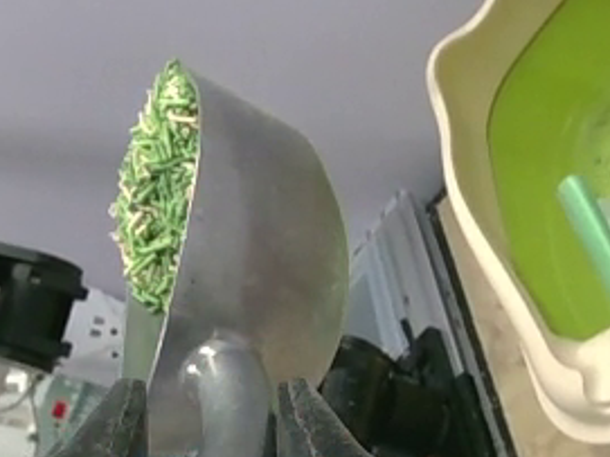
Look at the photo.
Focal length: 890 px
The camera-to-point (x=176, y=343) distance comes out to 0.161 m.
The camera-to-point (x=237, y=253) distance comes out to 0.167 m.
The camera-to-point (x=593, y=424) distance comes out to 0.521 m.
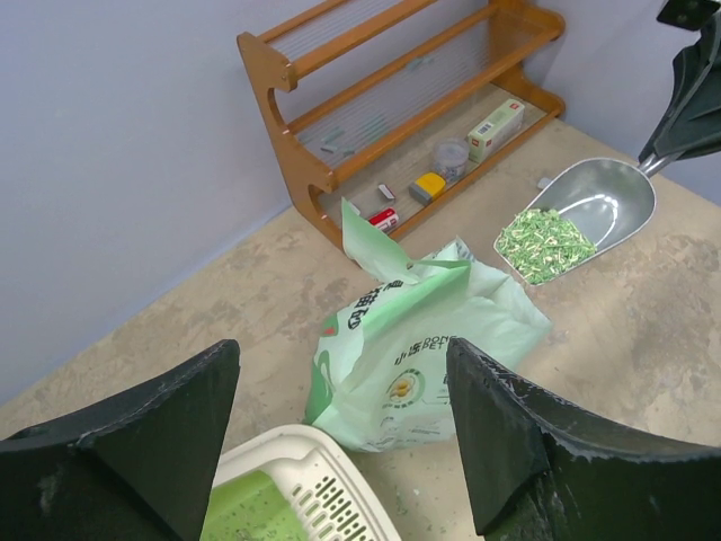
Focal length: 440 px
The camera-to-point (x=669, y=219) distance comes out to 0.667 m.
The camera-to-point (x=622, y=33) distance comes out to 0.655 m.
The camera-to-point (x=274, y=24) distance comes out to 0.560 m.
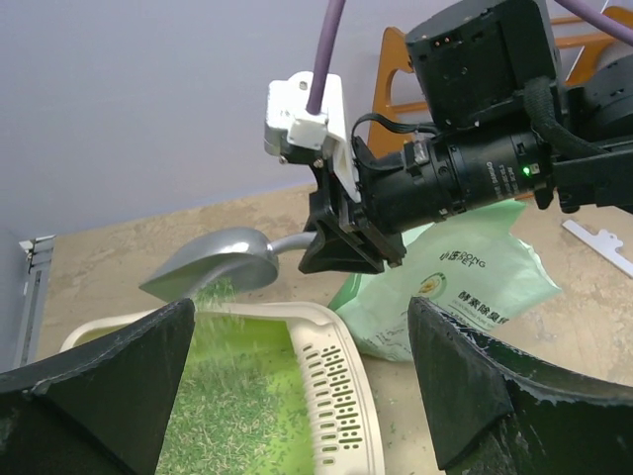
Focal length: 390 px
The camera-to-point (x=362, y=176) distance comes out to 0.260 m.
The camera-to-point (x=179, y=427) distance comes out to 0.499 m.
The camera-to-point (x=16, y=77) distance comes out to 0.537 m.
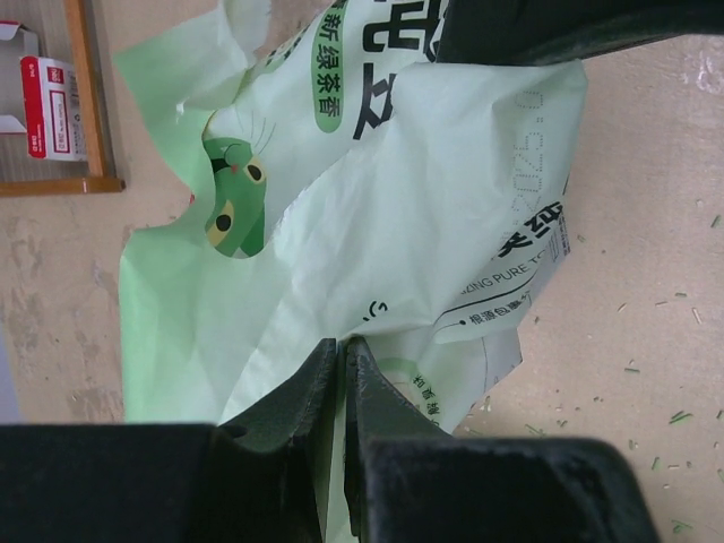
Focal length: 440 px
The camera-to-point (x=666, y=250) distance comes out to 0.246 m.
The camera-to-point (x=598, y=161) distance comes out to 0.247 m.
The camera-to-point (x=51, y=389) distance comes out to 0.433 m.
